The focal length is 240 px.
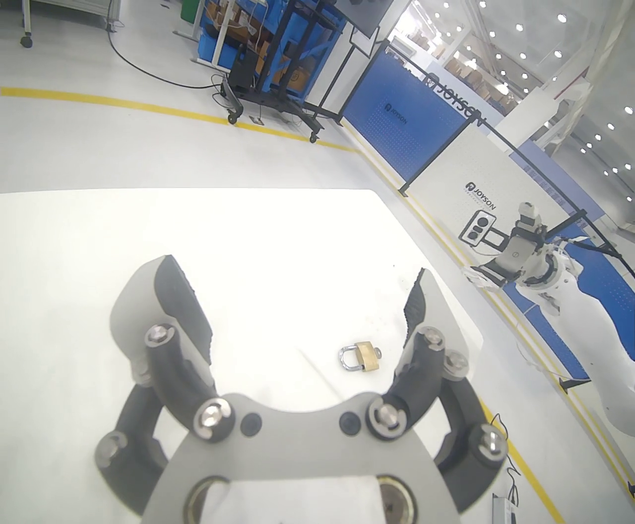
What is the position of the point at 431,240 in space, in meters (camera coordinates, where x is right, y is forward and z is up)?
(1.419, 2.712, 0.246)

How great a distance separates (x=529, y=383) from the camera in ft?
6.596

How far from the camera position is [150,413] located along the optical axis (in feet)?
0.251

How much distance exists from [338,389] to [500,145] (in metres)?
2.961

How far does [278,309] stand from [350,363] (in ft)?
0.469

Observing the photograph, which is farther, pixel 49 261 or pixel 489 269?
pixel 489 269

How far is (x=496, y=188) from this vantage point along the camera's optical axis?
7.494ft

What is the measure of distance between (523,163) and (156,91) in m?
3.271

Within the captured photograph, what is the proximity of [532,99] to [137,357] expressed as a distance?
6.122 m

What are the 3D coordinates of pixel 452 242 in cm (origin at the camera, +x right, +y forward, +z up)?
(166.5, 269.7, 22.3)

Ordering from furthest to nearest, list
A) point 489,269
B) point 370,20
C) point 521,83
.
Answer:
point 521,83 > point 370,20 > point 489,269

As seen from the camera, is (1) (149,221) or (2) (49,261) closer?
(2) (49,261)

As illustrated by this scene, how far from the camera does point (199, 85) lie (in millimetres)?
2138

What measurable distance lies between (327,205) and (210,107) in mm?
2034

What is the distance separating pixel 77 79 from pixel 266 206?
78.10 inches

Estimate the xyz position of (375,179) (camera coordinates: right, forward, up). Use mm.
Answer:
(831, 2926, 1015)

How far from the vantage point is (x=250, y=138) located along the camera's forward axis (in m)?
2.013

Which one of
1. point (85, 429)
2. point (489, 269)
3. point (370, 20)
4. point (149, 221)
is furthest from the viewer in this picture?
point (370, 20)

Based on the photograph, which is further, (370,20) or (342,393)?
(370,20)

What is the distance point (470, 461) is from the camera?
6.2cm

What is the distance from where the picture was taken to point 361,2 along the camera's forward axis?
1.554 meters

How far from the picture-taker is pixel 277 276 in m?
0.398

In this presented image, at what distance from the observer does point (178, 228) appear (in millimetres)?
351
